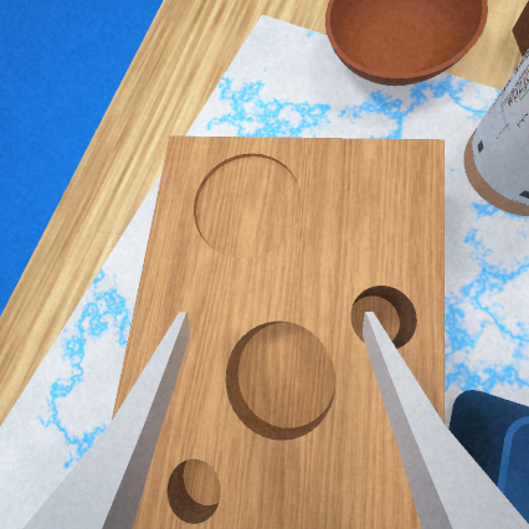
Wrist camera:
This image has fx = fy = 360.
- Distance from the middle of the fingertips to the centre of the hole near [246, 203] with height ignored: 5.7 cm
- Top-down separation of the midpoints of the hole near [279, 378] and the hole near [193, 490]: 5.4 cm
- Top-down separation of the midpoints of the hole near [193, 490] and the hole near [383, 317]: 10.2 cm
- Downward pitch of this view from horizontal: 75°
